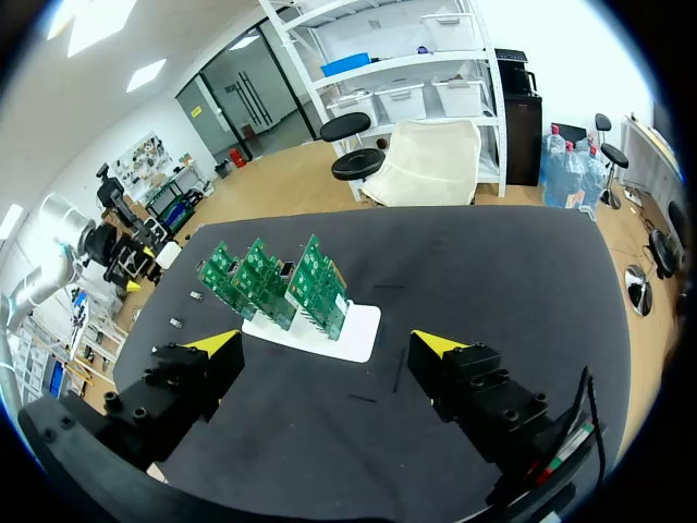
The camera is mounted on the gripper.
Compare point (428, 87) with point (180, 232): which one is closer to the camera?
Answer: point (428, 87)
At what distance from the camera does point (156, 180) appear?
Answer: 2.98 m
Depth reading at point (302, 137)?
Answer: 3.35 m
how far is point (380, 106) from point (428, 87) in real life
Answer: 0.35 m
